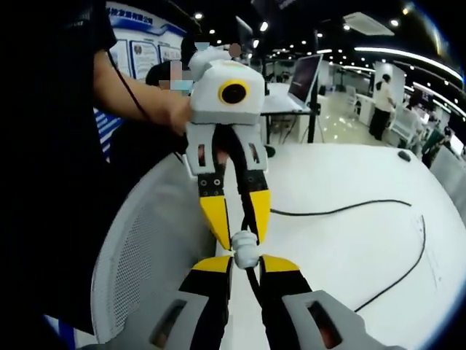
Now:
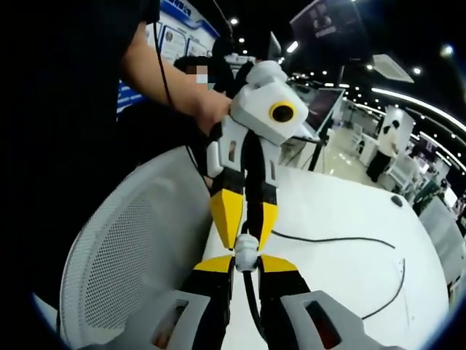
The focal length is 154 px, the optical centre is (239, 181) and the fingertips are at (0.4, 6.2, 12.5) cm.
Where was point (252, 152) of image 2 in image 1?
[229, 143]
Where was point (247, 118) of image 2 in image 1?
[205, 115]
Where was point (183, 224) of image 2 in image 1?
[193, 220]
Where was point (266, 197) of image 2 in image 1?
[253, 186]
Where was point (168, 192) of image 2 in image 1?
[171, 196]
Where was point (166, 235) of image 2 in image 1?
[179, 235]
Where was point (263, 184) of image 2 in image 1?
[245, 172]
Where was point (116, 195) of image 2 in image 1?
[121, 215]
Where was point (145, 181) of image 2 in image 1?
[145, 194]
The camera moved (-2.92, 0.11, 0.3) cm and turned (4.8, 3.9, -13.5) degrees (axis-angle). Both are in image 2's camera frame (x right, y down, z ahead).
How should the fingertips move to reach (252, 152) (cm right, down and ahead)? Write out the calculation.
Match in image 1: (229, 143)
Lens distortion: small
Corrected for the turn = (229, 143) rotated by (-4.8, -3.9, 13.5) degrees = (226, 154)
Parallax in x = 226 − 252 = -26 px
Pixels from centre = 226 − 239 = -13 px
Depth = (focal length × move right − pixels from centre × move ahead) / parallax = (154 × (-2.92) − (-13) × 0.3) / (-26) = (-449.68 − (-3.9)) / (-26) = -445.78 / (-26) = 17.1 cm
Right of the camera = (x − centre x) × depth / focal length = (252 − 239) × 17.1 / 154 = 1.4 cm
Down from the camera = (y − centre y) × depth / focal length = (152 − 181) × 17.1 / 154 = -3.2 cm
From the fingertips = (right, down, depth) − fingertips = (1.4, -3.2, 17.1) − (0.4, 6.2, 12.5) = (1.0, -9.4, 4.6) cm
Between the fingers? no
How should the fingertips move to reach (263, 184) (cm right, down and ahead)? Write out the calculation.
Match in image 1: (245, 172)
Lens distortion: small
Corrected for the turn = (245, 172) rotated by (-4.8, -3.9, 13.5) degrees = (235, 185)
Parallax in x = 235 − 263 = -28 px
Pixels from centre = 235 − 239 = -4 px
Depth = (focal length × move right − pixels from centre × move ahead) / parallax = (154 × (-2.92) − (-4) × 0.3) / (-28) = (-449.68 − (-1.2)) / (-28) = -448.48 / (-28) = 16.0 cm
Right of the camera = (x − centre x) × depth / focal length = (263 − 239) × 16.0 / 154 = 2.5 cm
Down from the camera = (y − centre y) × depth / focal length = (184 − 181) × 16.0 / 154 = 0.3 cm
From the fingertips = (right, down, depth) − fingertips = (2.5, 0.3, 16.0) − (0.4, 6.2, 12.5) = (2.1, -5.9, 3.5) cm
Between the fingers? no
